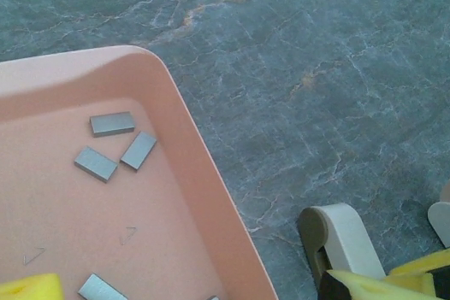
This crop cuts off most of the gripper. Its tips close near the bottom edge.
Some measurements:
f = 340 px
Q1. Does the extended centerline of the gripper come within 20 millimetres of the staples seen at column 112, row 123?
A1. No.

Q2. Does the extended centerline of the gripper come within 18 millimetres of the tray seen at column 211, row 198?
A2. No.

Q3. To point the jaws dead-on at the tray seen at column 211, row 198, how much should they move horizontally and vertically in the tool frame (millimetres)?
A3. 12 millimetres right, 26 millimetres down.

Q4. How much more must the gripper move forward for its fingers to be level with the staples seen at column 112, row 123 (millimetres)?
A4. 136 millimetres.

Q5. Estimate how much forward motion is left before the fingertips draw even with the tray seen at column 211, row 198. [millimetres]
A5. 90 millimetres.

